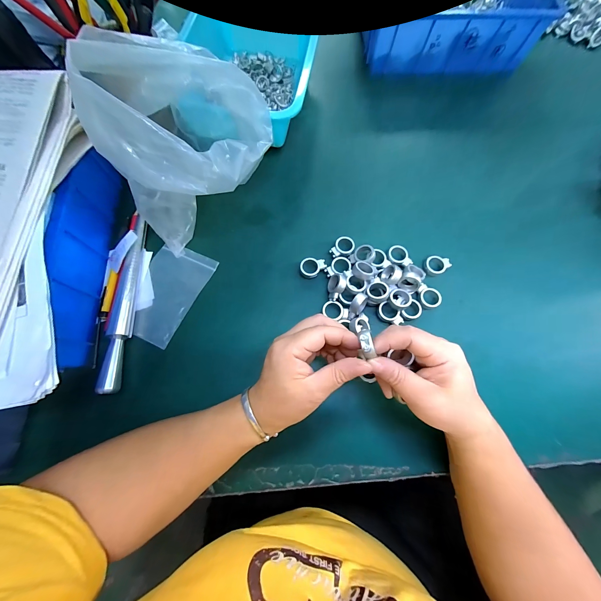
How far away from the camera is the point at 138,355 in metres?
0.30

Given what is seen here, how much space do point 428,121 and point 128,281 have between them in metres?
0.52

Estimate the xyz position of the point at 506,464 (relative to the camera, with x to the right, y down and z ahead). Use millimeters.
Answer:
(172, 137, 210)

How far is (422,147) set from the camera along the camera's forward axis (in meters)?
0.41

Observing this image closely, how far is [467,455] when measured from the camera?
225 millimetres

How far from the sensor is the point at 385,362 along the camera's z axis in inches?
8.76

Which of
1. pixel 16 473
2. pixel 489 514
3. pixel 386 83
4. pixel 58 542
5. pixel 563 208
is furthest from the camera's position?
pixel 386 83

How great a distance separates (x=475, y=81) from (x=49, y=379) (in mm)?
745

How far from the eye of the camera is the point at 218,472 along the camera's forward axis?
0.23 metres

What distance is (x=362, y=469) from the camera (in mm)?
263

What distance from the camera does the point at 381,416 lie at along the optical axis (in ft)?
0.91

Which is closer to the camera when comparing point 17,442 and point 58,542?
point 58,542

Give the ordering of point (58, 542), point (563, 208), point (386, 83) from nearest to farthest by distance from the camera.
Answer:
point (58, 542)
point (563, 208)
point (386, 83)

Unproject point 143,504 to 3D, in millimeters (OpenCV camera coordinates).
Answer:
(-120, 155, 192)

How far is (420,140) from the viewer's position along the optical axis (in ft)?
1.36

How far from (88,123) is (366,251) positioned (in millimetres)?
300

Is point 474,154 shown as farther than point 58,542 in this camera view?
Yes

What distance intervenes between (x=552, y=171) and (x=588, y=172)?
57 mm

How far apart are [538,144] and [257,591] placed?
67.3 centimetres

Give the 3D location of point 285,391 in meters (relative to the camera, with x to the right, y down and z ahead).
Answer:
(-0.013, 0.075, 0.209)

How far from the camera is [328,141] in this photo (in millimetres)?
403

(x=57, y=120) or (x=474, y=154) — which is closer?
(x=57, y=120)

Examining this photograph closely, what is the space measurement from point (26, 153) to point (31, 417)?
26.3 centimetres
